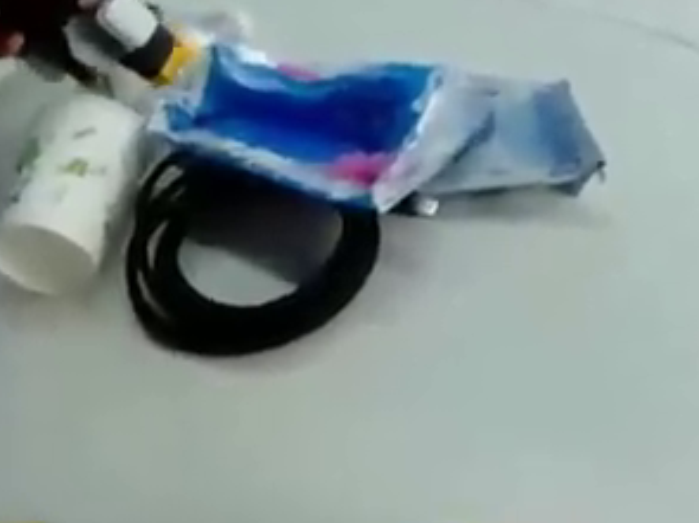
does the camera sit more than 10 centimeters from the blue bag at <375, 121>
Yes
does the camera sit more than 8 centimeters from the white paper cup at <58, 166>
Yes
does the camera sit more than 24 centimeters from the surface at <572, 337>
No
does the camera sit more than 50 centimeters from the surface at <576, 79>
No
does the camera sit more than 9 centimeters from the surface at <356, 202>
Yes
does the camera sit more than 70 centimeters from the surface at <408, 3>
No
